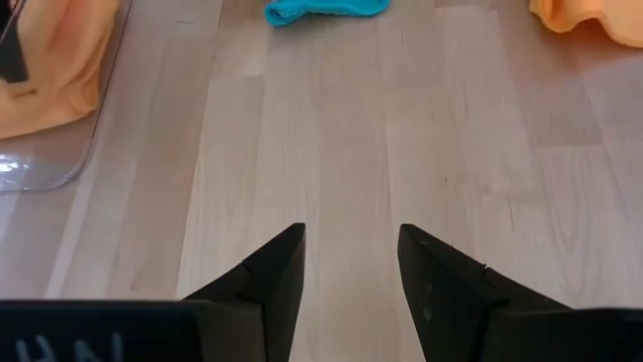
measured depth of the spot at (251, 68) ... 27 centimetres
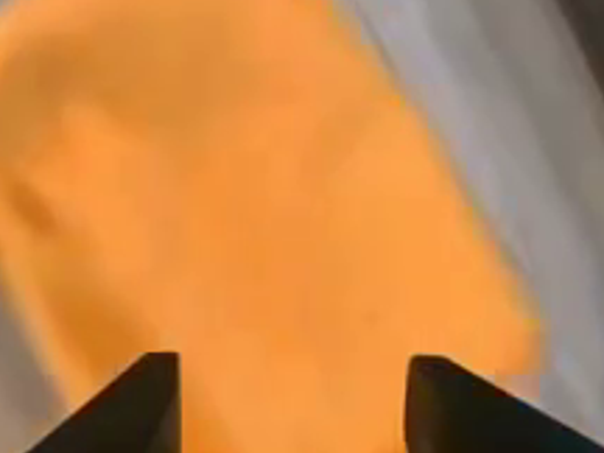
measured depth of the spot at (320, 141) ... 21 centimetres
